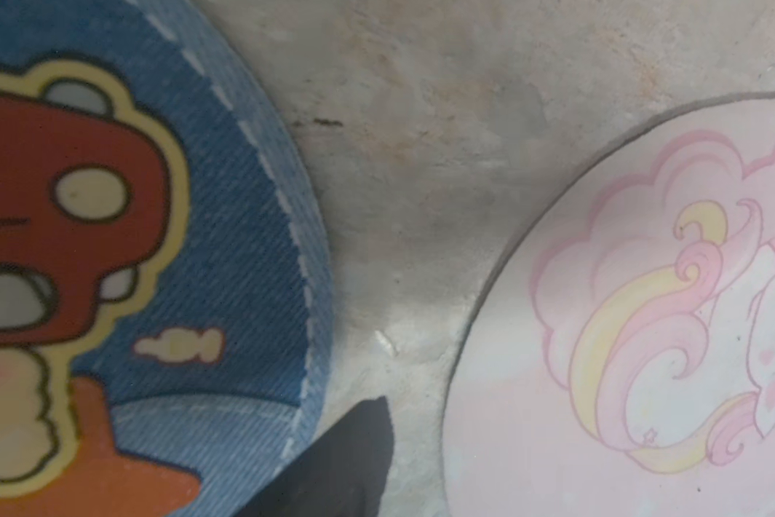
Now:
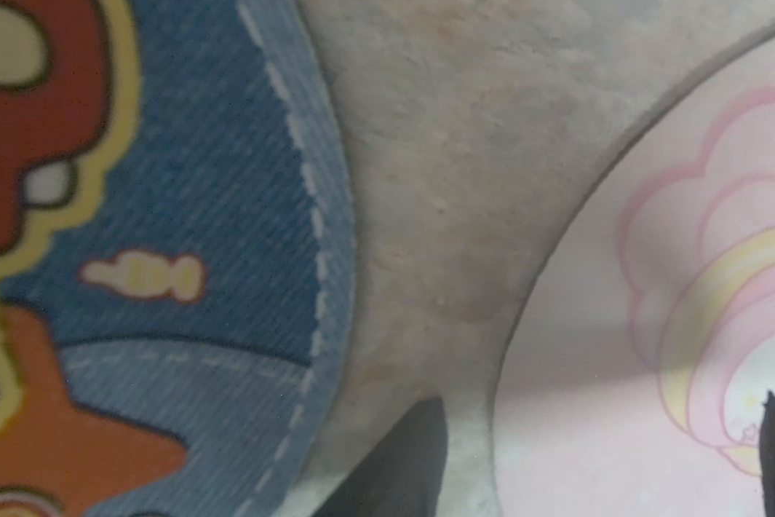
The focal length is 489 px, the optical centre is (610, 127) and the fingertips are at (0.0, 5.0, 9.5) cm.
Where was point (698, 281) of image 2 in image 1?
[594, 317]
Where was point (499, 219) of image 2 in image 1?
[441, 283]
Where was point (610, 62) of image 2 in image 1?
[517, 166]
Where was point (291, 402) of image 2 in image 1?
[284, 436]
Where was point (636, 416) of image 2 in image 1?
[555, 429]
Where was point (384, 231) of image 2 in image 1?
[356, 299]
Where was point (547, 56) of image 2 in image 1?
[472, 166]
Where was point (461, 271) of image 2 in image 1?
[414, 324]
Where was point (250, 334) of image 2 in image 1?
[255, 384]
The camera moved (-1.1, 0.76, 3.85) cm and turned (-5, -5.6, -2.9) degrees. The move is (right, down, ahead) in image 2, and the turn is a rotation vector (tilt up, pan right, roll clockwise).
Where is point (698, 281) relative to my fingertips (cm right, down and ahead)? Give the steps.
In image 1: (594, 317)
Lens distortion: small
Corrected for the turn = (594, 317) rotated by (5, 5.6, 2.9) degrees = (633, 270)
Disparity in x = 633 - 698 = -65 px
Pixels from centre = 633 - 610 = 23 px
Depth = (focal length * move right - pixels from centre * move ahead) / disparity = (489 * (-1.1) - 23 * 3.85) / (-65) = (-537.9 - 88.55) / (-65) = -626.45 / (-65) = 9.6 cm
Right of the camera ~ 1.7 cm
Down from the camera ~ 2.8 cm
Offset = (right, down, depth) - fingertips = (1.7, 2.8, 9.6) - (0.0, 5.0, 9.5) = (1.7, -2.2, 0.1) cm
Would the fingertips close on that exact spot? no
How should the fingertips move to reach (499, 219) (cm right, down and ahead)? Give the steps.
In image 1: (441, 283)
Lens distortion: small, but non-square pixels can throw off triangulation
Depth ~ 8.4 cm
Right of the camera = (x - centre x) * depth / focal length = (499 - 610) * 8.4 / 489 = -1.9 cm
Down from the camera = (y - centre y) * depth / focal length = (219 - 127) * 8.4 / 489 = 1.6 cm
Offset = (right, down, depth) - fingertips = (-1.9, 1.6, 8.4) - (0.0, 5.0, 9.5) = (-1.9, -3.4, -1.1) cm
Would the fingertips close on that exact spot? no
